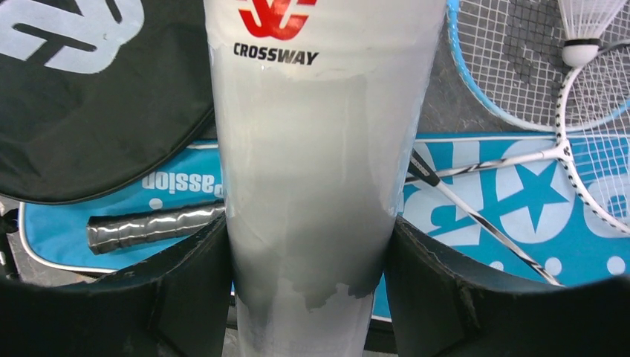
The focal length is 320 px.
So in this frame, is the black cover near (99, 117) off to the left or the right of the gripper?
left
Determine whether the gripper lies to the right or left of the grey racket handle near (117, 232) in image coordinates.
right
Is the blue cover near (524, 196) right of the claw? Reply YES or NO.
YES
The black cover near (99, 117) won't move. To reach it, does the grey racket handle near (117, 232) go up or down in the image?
up
